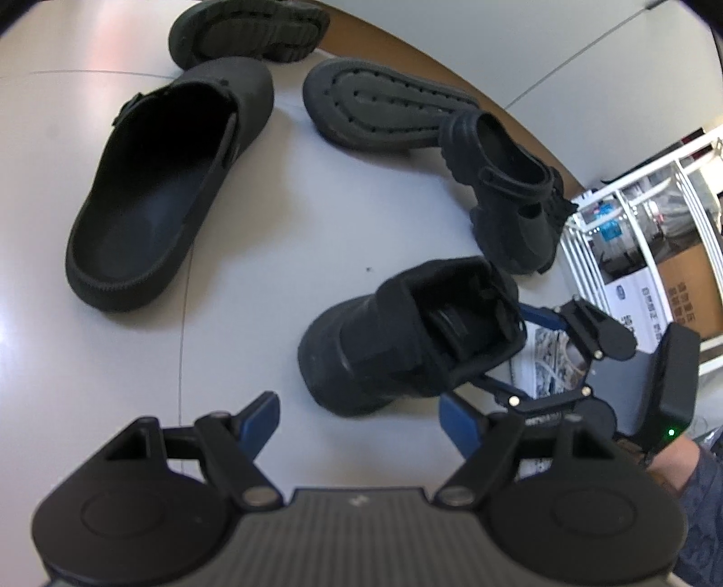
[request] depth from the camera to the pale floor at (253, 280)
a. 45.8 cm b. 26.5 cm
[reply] b
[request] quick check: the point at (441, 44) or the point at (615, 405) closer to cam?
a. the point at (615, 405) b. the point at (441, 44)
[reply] a
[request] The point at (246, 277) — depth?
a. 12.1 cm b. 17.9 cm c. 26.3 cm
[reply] c
